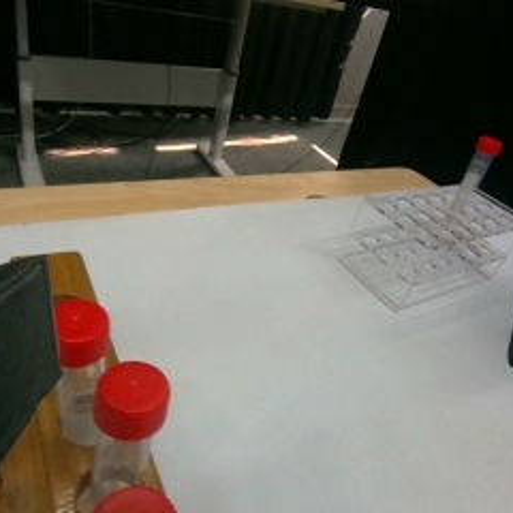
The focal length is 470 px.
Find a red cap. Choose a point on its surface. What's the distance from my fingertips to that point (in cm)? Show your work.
Where the fingertips would meet: pixel (278, 288), depth ≈ 11.4 cm
Red cap: pixel (133, 387), depth ≈ 12.9 cm
Forward = object depth - fingertip depth = 12.9 - 11.4 = 1.5 cm
Right of the fingertips ≈ -3.9 cm
Down from the fingertips ≈ 2.9 cm
Distance = sqrt(forward^2 + right^2 + down^2) = sqrt(1.5^2 + (-3.9)^2 + 2.9^2) = 5.1 cm
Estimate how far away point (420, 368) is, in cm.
35.5
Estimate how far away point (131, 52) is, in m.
1.983
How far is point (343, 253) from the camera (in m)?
0.466
